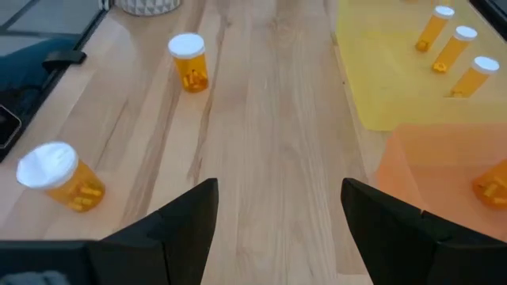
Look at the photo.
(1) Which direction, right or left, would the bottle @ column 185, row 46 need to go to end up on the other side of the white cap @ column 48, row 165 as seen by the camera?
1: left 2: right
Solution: 1
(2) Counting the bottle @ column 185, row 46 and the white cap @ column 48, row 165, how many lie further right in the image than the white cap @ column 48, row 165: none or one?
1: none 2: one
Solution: 2
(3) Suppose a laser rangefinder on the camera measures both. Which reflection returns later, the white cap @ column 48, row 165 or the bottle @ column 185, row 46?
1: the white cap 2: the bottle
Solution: 2
